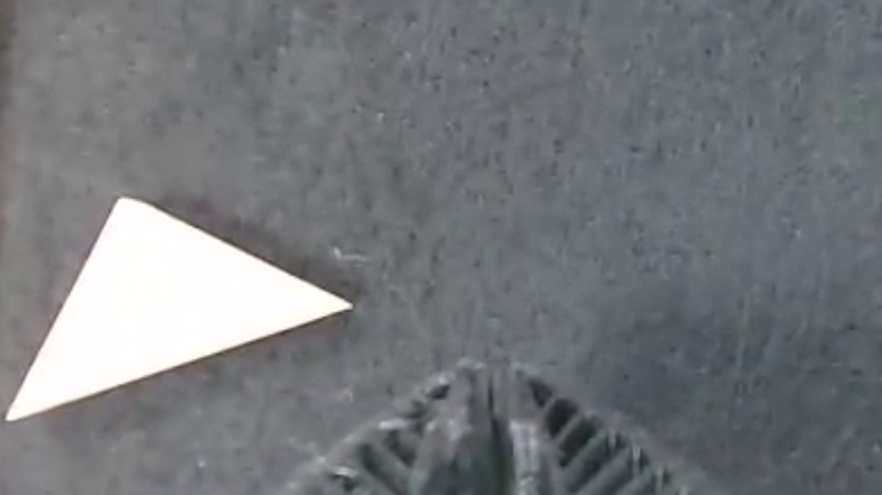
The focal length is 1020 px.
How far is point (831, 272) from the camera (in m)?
0.165
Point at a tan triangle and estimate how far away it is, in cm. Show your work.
Pixel: (145, 313)
Edge pixels: (123, 197), (178, 364)
Span in the image = √((178 - 123)² + (364 - 197)²) = 176 px
Real span ≈ 2.5 cm
Depth = focal length · real span / span in the image = 1020 · 2.5 / 176 = 14.5 cm
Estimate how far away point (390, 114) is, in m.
0.160
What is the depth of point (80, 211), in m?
0.155
